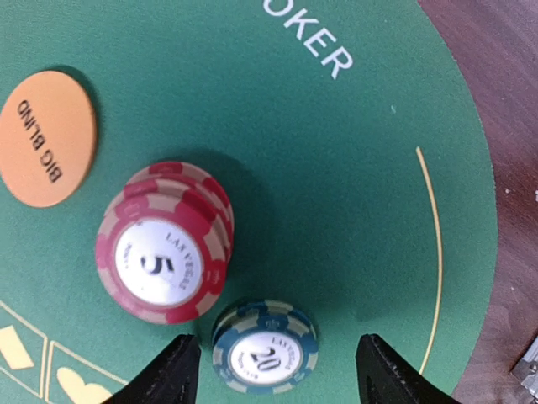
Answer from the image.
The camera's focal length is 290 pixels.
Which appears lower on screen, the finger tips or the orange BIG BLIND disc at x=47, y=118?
In the frame, the finger tips appear lower than the orange BIG BLIND disc at x=47, y=118.

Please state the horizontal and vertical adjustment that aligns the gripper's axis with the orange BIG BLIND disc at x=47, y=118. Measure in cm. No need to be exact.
The gripper should go 8 centimeters left and 8 centimeters up.

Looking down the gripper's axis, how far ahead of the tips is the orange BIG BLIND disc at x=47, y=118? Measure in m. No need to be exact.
Something like 0.02 meters.

